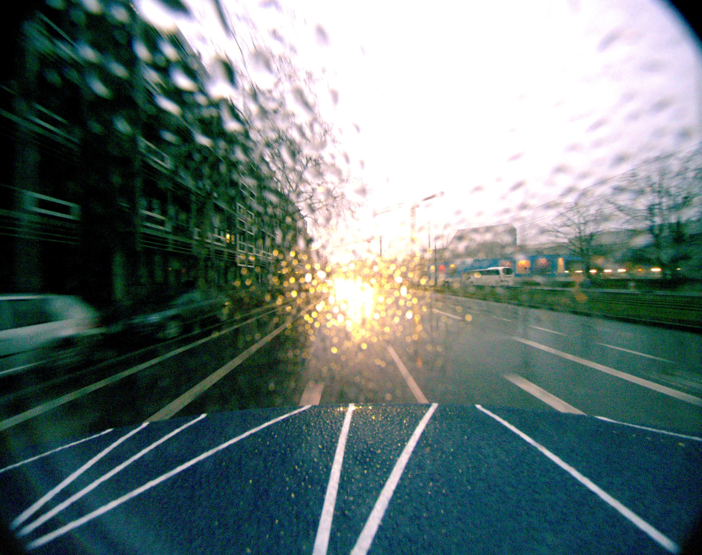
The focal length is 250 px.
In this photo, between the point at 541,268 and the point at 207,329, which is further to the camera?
the point at 541,268

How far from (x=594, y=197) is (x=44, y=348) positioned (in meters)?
49.2

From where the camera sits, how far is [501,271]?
142ft

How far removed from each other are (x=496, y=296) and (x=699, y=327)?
11608 mm

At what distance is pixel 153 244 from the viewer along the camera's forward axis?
1437cm

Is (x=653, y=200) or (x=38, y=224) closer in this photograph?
(x=38, y=224)

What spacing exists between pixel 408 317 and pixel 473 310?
372cm

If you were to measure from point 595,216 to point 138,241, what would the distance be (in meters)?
47.2

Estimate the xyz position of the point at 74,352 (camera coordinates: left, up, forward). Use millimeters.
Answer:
(5046, -1308, 4472)

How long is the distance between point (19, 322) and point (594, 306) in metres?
18.2

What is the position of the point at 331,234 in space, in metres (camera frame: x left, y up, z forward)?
(1.81, 4.04, 21.73)

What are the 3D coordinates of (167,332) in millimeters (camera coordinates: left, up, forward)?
(5054, -1429, 6742)

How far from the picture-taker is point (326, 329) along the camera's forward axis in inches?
325

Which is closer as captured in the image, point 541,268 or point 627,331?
point 627,331

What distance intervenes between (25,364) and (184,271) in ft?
61.6

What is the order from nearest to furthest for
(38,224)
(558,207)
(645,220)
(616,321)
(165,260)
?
(616,321)
(38,224)
(165,260)
(645,220)
(558,207)

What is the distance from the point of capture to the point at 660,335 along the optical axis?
6.42 metres

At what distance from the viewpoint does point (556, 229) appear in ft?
122

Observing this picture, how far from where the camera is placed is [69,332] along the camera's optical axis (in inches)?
172

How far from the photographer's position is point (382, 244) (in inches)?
2038

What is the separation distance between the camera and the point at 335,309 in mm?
13633

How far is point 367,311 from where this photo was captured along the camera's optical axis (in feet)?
41.5

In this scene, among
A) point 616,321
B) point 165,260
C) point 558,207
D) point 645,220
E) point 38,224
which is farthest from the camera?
point 558,207
